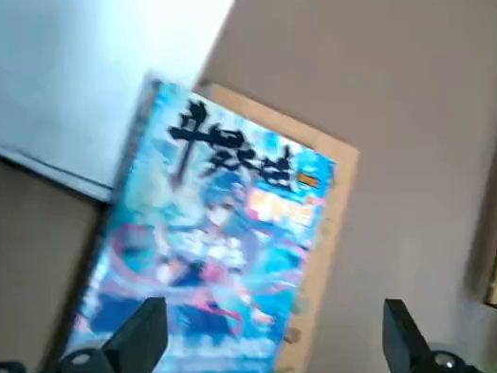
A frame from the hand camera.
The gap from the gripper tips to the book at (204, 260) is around 9 cm.
